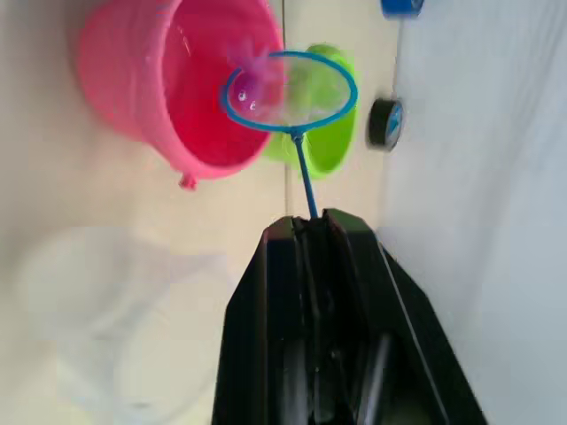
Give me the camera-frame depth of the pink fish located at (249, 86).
about 7.7 inches
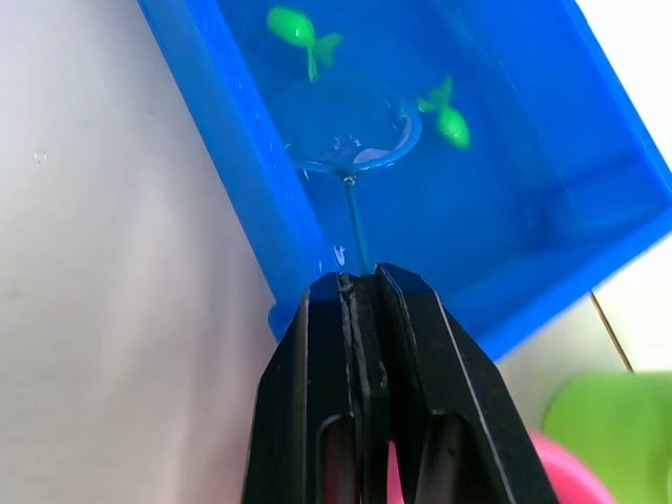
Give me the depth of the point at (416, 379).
about 2.4 inches
